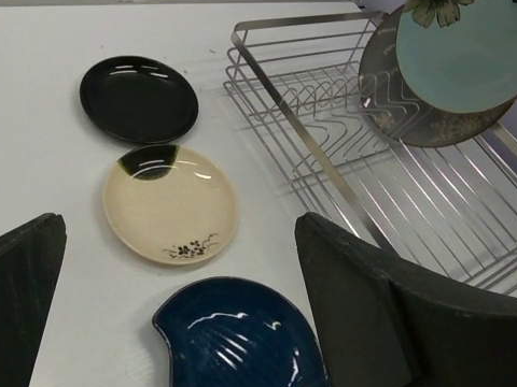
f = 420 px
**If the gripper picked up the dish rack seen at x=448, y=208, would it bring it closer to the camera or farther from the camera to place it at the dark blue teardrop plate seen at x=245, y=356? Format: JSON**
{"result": "closer"}

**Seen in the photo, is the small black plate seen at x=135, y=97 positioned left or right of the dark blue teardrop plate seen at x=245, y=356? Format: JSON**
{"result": "left"}

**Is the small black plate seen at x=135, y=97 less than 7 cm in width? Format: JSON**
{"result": false}

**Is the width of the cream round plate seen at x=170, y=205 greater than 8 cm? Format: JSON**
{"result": true}

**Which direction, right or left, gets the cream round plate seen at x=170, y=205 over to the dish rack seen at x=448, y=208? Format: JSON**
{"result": "right"}

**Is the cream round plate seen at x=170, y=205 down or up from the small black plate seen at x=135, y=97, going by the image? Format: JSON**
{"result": "down"}

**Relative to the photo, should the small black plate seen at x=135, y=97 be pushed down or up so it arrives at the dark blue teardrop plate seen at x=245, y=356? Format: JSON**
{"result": "down"}

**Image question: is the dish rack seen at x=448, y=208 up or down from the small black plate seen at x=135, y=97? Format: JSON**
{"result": "down"}

